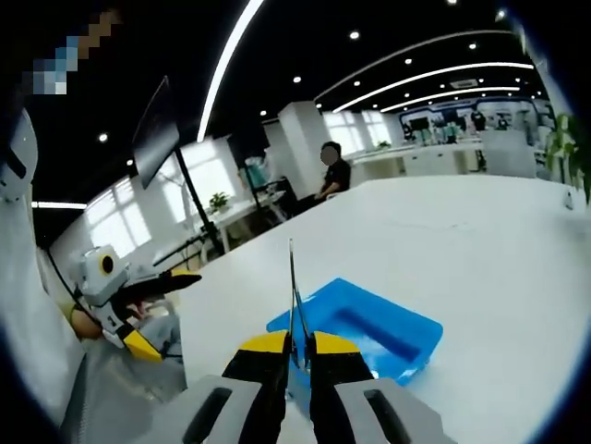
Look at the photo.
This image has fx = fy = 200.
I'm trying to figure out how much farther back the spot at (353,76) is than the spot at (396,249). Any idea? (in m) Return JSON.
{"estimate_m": 2.47}
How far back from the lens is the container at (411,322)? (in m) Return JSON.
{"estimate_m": 0.16}
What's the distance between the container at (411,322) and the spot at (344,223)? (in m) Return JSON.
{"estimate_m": 0.47}
